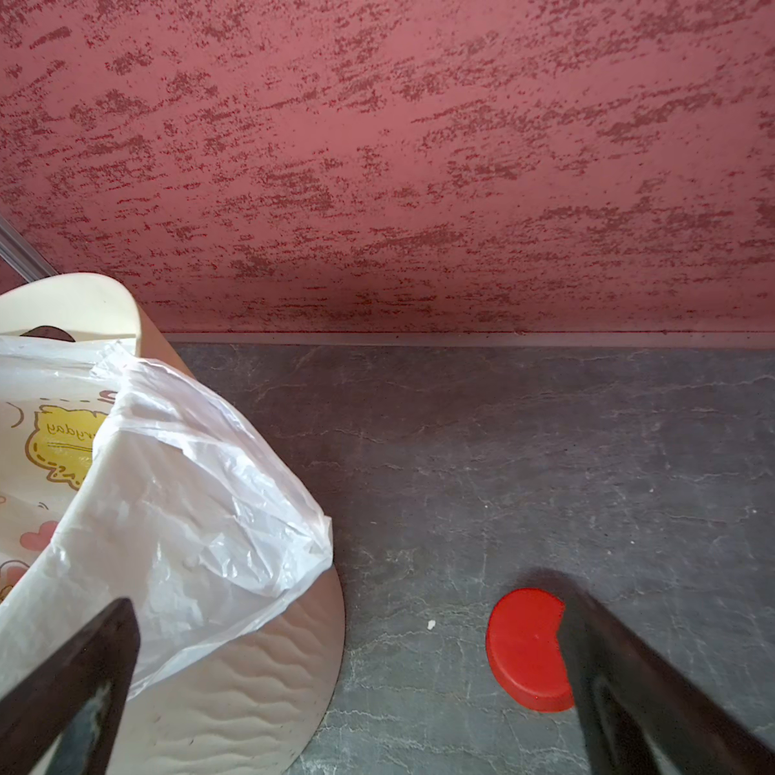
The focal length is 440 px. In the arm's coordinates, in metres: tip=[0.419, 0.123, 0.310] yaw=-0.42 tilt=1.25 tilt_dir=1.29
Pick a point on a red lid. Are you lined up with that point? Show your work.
Red lid: at (522, 633)
Spot straight below the gripper: (502, 759)
Offset right in the image: about 0.031 m
Offset up in the image: about 0.061 m
Image right, in the arm's axes = (cos(yaw), sin(yaw)) = (cos(-0.42), sin(-0.42)) = (0.913, -0.408)
Image up, in the arm's axes = (-sin(yaw), cos(yaw)) = (0.408, 0.913)
Move = offset right * image right + offset up * image up = 0.031 * (0.913, -0.408) + 0.061 * (0.408, 0.913) = (0.053, 0.043) m
New position = tip + move = (0.419, 0.123) + (0.053, 0.043) = (0.472, 0.166) m
Length of the move = sqrt(0.053^2 + 0.043^2) = 0.068 m
Lined up (within 0.02 m)? 0.068 >= 0.02, so no
